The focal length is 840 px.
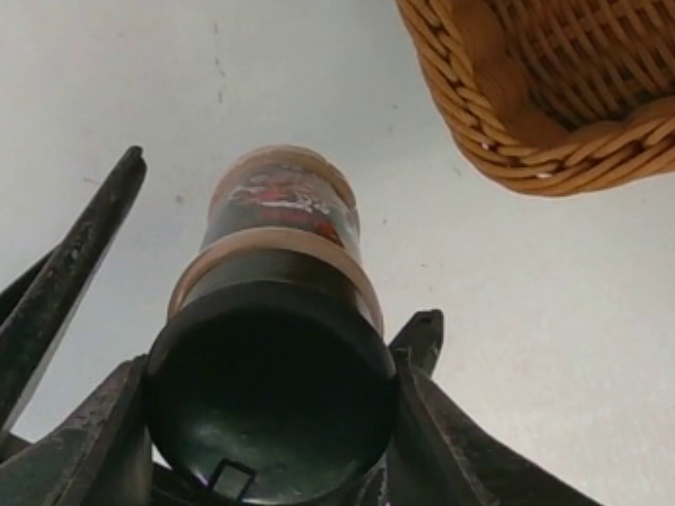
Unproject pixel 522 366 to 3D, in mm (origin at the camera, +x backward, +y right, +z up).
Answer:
(-354, 76, -48)

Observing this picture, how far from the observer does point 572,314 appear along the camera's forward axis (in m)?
0.341

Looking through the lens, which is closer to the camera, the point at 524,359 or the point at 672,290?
the point at 672,290

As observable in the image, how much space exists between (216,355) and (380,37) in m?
0.254

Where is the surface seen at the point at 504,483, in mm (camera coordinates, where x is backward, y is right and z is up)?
(-92, 18, -25)

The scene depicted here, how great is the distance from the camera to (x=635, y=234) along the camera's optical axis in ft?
1.065

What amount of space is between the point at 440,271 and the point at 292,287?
23.9 cm

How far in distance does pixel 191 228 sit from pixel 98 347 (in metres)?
0.101

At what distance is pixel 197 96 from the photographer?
1.322ft

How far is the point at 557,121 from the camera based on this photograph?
0.316 m

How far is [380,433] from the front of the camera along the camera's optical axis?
13.3 cm

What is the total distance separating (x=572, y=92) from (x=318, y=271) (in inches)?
8.00

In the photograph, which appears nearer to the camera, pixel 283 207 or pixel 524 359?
pixel 283 207

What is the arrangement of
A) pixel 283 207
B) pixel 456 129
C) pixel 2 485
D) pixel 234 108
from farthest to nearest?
1. pixel 234 108
2. pixel 456 129
3. pixel 283 207
4. pixel 2 485

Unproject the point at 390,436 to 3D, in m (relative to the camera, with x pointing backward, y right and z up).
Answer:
(-0.135, 0.008, -0.030)

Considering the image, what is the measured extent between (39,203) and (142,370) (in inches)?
14.31

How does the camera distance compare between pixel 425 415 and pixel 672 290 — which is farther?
pixel 672 290

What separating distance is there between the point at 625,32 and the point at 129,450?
0.253 meters

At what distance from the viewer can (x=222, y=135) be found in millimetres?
401

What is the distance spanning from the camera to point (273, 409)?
130 mm

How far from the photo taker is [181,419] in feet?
0.429

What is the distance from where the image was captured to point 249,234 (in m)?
0.150

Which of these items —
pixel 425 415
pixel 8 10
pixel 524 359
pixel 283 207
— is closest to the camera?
pixel 425 415
